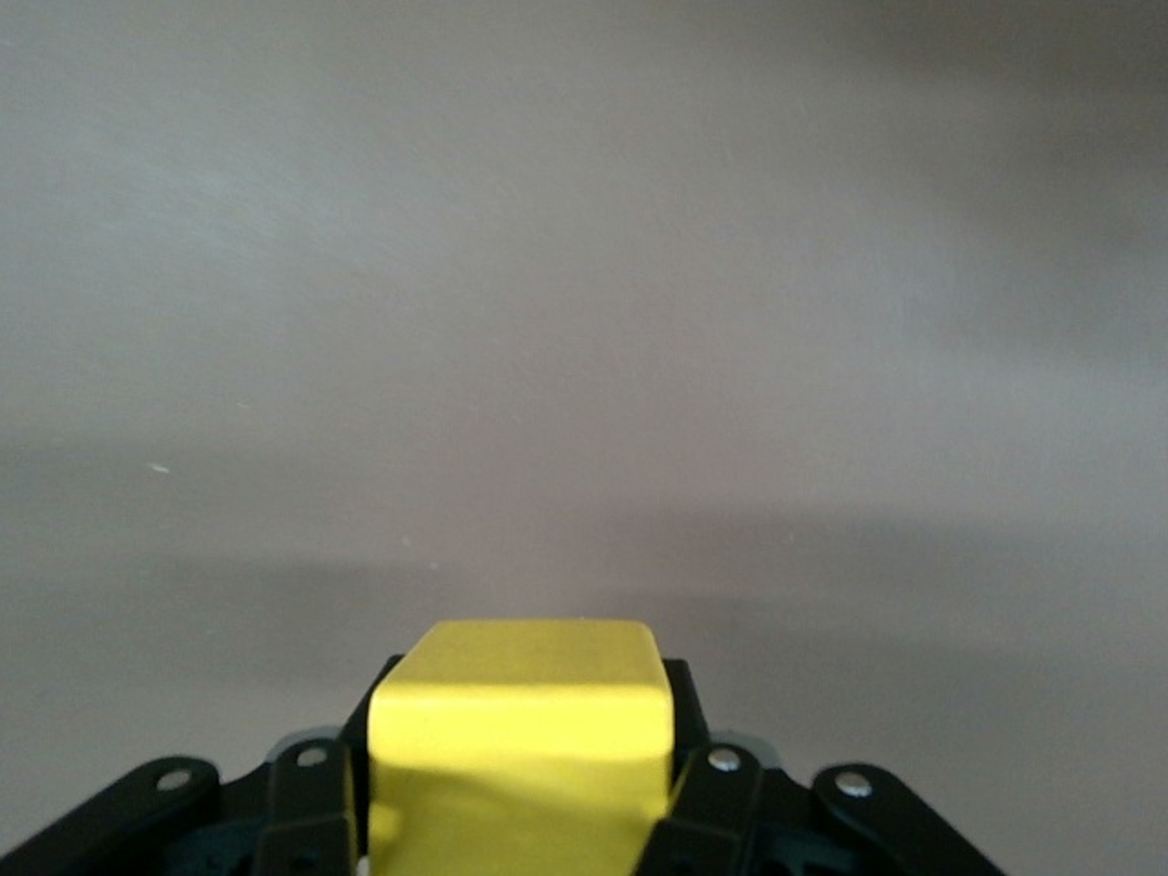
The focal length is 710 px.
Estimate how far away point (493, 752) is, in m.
0.11
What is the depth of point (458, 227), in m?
0.27
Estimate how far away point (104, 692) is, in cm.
28.6
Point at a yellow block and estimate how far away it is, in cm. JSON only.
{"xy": [521, 734], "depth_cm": 11.3}
